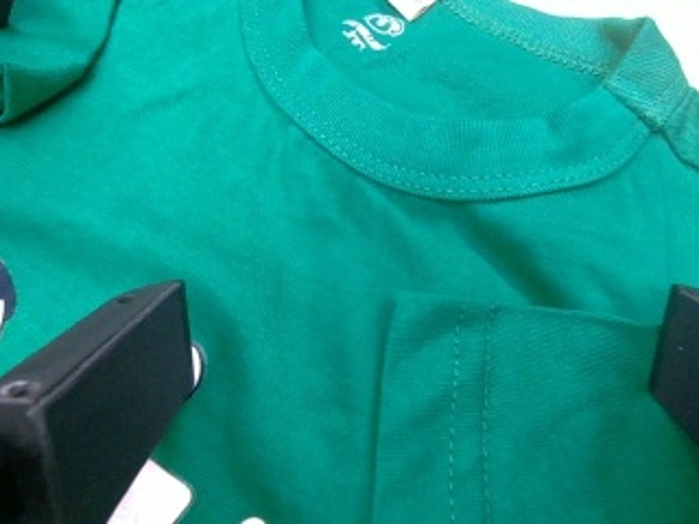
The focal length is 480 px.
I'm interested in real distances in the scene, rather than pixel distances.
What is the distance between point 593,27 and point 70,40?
14.4cm

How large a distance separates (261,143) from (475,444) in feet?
0.253

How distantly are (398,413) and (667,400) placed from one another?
4.6cm

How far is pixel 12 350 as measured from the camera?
87 mm

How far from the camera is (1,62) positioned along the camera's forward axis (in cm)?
13.7

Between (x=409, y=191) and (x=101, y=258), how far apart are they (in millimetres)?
63

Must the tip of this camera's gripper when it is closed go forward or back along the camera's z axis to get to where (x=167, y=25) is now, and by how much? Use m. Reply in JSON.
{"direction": "forward", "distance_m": 0.023}

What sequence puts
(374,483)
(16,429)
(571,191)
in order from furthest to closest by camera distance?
(571,191) → (374,483) → (16,429)

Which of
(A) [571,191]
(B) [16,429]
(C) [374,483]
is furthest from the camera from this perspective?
(A) [571,191]

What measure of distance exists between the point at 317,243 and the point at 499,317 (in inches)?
1.50

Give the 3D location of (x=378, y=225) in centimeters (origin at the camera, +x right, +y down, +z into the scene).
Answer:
(0.6, -0.7, 9.7)

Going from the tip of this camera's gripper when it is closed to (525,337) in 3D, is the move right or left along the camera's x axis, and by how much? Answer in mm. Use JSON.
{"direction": "right", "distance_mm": 18}

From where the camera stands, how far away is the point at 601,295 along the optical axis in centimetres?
8.9

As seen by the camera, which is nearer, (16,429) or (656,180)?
(16,429)

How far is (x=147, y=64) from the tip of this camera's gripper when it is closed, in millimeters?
89

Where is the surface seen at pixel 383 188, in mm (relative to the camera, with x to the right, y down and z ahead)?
(7, -16, 101)

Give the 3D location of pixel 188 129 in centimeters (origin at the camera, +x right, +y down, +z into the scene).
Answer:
(-3.7, -3.0, 11.1)

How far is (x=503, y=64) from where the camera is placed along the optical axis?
125 millimetres

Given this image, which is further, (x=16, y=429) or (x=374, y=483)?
(x=374, y=483)

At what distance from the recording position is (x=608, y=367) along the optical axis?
0.272 feet

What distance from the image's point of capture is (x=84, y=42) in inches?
5.07

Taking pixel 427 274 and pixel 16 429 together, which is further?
pixel 427 274

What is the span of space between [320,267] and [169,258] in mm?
30

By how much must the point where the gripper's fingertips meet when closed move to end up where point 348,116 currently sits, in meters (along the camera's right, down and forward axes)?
(-0.015, -0.041, 0.000)

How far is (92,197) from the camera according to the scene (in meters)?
0.101

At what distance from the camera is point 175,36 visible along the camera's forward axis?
13.2cm

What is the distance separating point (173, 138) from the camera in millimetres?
109
